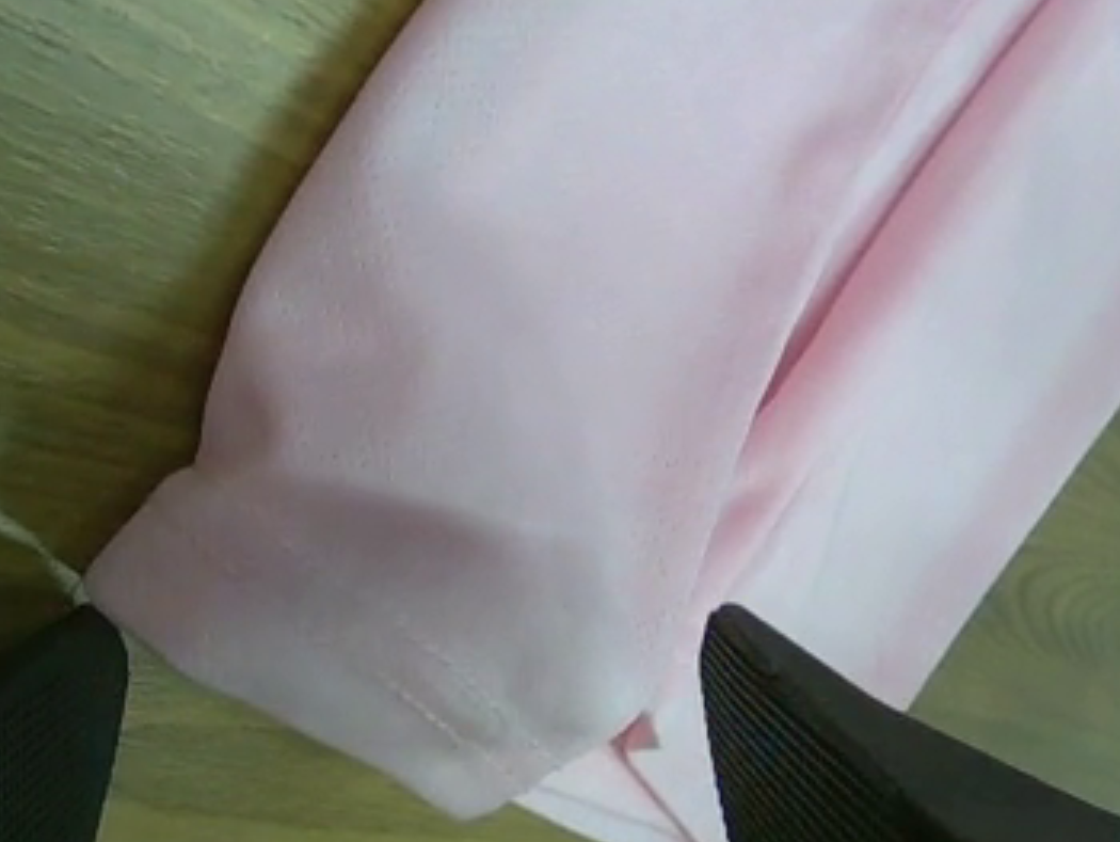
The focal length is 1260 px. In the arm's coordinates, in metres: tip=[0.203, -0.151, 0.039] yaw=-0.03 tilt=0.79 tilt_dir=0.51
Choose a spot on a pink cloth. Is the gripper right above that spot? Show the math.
Pink cloth: pixel (801, 164)
Going straight down, the gripper lands at: (345, 600)
Gap right in the image: about 0.104 m
Gap up in the image: about 0.034 m
Image right, in the arm's axes = (cos(yaw), sin(yaw)) = (cos(-0.03), sin(-0.03)) = (1.000, -0.030)
Image up, in the arm's axes = (-sin(yaw), cos(yaw)) = (0.030, 1.000)
Move = gap right * image right + gap up * image up = 0.104 * (1.000, -0.030) + 0.034 * (0.030, 1.000) = (0.105, 0.031) m
New position = tip + move = (0.203, -0.151) + (0.105, 0.031) = (0.308, -0.120) m
Length of the move = sqrt(0.105^2 + 0.031^2) = 0.109 m
Lined up (within 0.02 m)? 0.109 >= 0.02, so no
